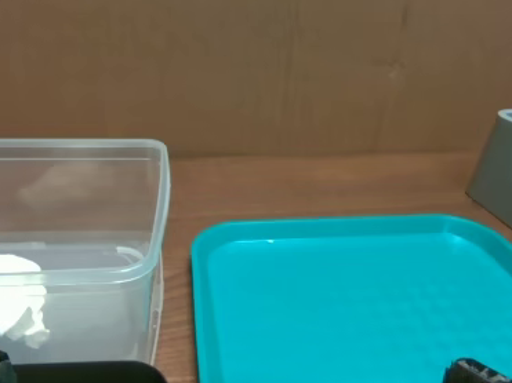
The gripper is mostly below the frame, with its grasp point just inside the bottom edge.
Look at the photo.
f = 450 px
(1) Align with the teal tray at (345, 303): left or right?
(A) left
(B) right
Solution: (B) right
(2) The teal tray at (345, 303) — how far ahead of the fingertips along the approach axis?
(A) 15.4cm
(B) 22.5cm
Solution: (B) 22.5cm
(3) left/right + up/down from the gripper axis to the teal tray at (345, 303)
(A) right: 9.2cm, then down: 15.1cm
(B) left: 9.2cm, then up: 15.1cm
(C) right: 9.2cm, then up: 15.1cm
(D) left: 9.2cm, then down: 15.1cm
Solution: (A) right: 9.2cm, then down: 15.1cm
